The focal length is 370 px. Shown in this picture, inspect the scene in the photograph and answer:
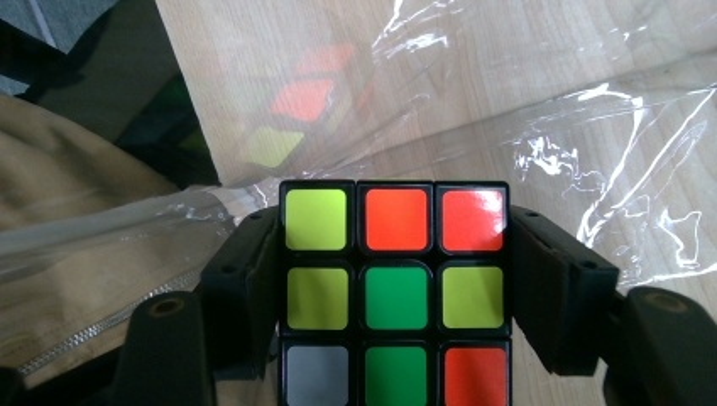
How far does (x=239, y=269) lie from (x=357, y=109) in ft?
0.451

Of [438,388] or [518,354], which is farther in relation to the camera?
[518,354]

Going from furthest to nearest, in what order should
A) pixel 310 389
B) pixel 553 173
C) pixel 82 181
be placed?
pixel 82 181 → pixel 553 173 → pixel 310 389

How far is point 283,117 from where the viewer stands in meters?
0.194

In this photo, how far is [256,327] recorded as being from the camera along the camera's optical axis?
71 millimetres

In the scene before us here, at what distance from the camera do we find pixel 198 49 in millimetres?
194

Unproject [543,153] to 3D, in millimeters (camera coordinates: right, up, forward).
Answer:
(93, 25, 183)

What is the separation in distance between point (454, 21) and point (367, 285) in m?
0.148

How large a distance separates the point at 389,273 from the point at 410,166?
11.1 centimetres

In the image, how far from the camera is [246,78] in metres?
0.193

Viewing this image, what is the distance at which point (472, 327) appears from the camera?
87 millimetres

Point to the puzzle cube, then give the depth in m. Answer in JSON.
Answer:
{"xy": [394, 293], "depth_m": 0.087}

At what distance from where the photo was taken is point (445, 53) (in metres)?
0.181

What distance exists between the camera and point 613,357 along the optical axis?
0.067 metres

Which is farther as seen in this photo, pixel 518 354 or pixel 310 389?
pixel 518 354

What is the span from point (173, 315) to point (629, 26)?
0.711 ft

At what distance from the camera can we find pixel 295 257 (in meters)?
0.089

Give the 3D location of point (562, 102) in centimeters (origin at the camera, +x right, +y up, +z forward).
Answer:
(10.0, 4.9, 17.8)
